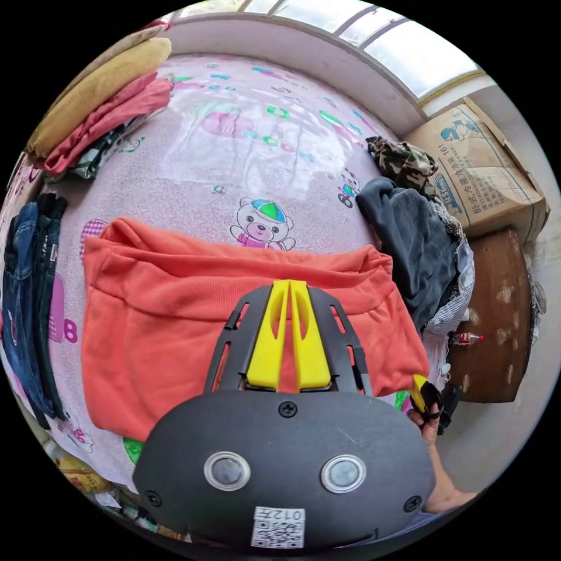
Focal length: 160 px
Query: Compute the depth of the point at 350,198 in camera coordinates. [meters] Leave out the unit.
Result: 0.432
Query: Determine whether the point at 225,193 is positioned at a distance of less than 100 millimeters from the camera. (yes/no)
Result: no
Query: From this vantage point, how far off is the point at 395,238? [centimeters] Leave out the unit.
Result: 40.4
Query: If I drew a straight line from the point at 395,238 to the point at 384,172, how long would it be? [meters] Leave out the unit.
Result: 0.421
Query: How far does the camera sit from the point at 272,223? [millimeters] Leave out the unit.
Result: 316
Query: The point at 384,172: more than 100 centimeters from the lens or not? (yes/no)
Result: no
